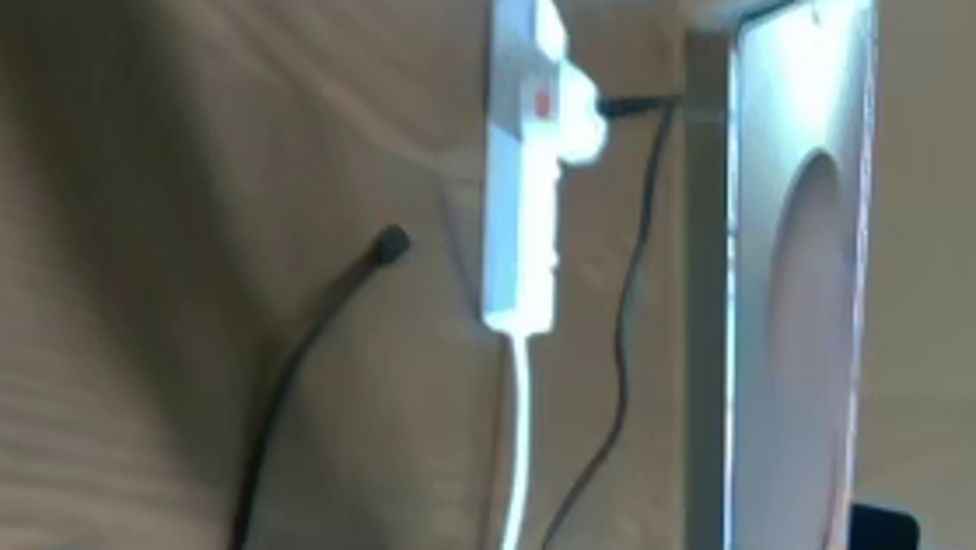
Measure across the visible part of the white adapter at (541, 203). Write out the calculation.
Physical size ≈ 19.7 cm
Opposite edges: (537, 332), (549, 3)
Size in pixels = √((549 - 537)² + (332 - 3)²) = 329 px
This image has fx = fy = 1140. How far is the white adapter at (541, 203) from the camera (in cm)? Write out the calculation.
Depth = focal length · physical size / size in pixels = 1140 · 19.7 / 329 = 68.3 cm
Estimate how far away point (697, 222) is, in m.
0.171
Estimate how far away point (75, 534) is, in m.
0.349
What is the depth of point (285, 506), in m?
0.456
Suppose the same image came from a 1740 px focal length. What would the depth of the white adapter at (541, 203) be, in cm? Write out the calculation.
Depth = focal length · physical size / size in pixels = 1740 · 19.7 / 329 = 104.2 cm
